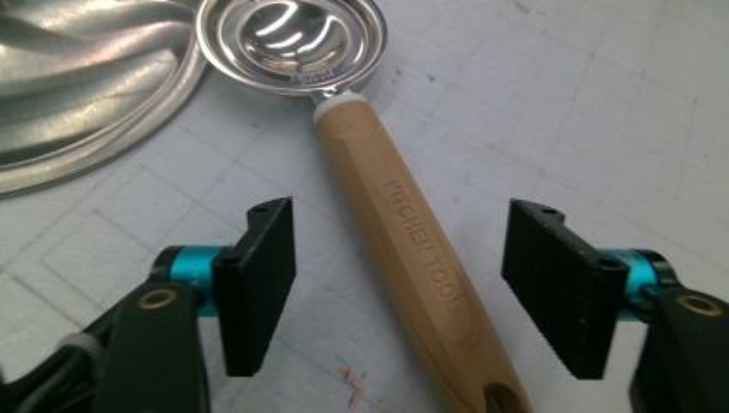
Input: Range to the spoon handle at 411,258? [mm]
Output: Its depth is about 102 mm.
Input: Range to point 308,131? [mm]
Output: Its depth is about 139 mm.
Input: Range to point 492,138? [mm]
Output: Its depth is about 145 mm.
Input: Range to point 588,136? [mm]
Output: Its depth is about 150 mm.
